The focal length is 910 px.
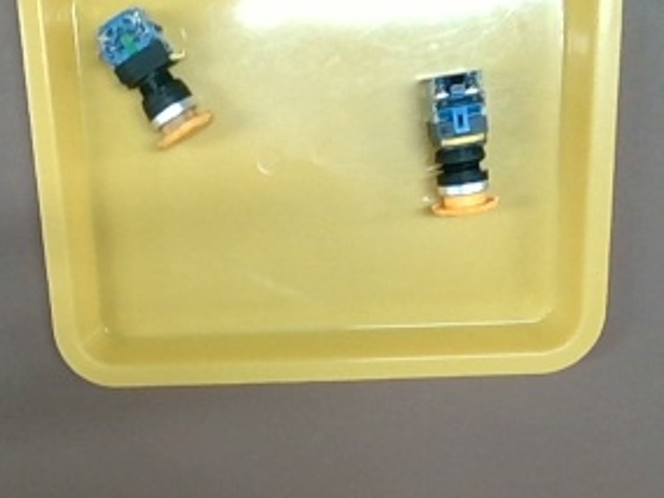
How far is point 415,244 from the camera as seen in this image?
1.855ft

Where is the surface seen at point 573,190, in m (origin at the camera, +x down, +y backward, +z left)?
(-0.033, -0.549, -0.140)

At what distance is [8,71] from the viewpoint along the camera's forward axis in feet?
1.76

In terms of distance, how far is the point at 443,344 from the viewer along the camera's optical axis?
56.1 centimetres

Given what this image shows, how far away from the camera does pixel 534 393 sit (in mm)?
584

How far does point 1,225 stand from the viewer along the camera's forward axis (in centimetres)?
55.4

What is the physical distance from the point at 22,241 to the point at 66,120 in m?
0.09

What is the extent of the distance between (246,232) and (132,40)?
13.2cm

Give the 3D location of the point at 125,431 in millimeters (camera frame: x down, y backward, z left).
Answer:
(120, -580, 137)

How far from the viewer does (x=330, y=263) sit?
1.857 feet

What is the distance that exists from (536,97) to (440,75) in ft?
0.19

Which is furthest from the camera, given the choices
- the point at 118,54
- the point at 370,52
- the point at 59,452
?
the point at 59,452

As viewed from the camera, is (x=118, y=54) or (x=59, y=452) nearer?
(x=118, y=54)

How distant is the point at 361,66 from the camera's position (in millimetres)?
545

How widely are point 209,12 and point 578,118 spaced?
22.1 cm

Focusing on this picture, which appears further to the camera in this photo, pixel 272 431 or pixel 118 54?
pixel 272 431

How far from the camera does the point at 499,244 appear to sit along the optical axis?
56.7 cm

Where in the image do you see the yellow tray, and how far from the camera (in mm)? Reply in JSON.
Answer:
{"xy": [307, 328], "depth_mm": 573}
